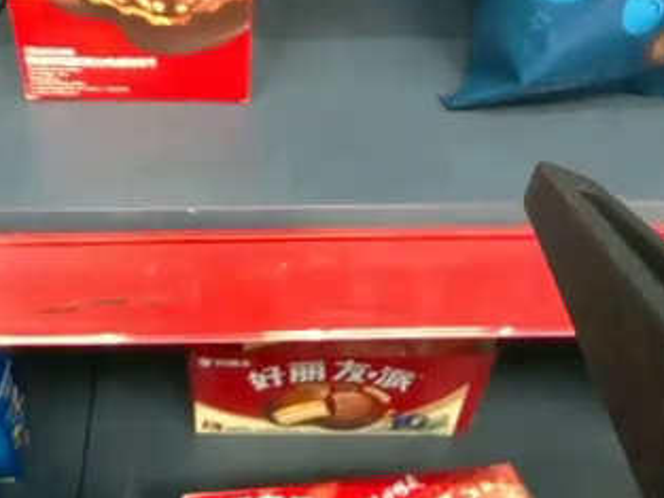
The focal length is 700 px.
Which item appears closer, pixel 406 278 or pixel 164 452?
pixel 406 278

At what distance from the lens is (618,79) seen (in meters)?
0.32

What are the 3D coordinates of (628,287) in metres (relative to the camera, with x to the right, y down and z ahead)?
(0.039, 0.005, 0.101)

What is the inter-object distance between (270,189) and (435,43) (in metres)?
0.16

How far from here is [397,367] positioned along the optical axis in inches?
24.78

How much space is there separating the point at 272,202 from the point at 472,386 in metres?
0.45

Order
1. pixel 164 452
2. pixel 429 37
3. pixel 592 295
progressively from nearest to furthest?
pixel 592 295 → pixel 429 37 → pixel 164 452

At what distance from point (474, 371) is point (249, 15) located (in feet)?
1.42

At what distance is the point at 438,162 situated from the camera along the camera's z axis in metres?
0.29

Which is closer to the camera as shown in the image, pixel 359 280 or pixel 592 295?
pixel 592 295

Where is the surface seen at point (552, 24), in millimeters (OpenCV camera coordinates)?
(88, -92, 293)

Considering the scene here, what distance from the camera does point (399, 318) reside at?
263 millimetres

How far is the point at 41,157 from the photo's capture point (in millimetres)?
268

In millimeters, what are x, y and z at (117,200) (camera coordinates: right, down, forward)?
(-79, -18, 250)

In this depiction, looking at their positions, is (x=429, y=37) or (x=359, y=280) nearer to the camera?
(x=359, y=280)

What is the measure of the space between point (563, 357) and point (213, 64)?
0.57 metres

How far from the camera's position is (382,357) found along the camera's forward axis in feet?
2.00

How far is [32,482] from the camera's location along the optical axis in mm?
589

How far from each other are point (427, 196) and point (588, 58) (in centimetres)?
9.5

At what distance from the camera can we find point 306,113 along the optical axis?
0.31m

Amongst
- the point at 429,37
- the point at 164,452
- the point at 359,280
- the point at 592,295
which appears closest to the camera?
the point at 592,295

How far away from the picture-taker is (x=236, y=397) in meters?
0.63

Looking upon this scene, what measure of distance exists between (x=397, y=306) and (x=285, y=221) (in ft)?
0.17
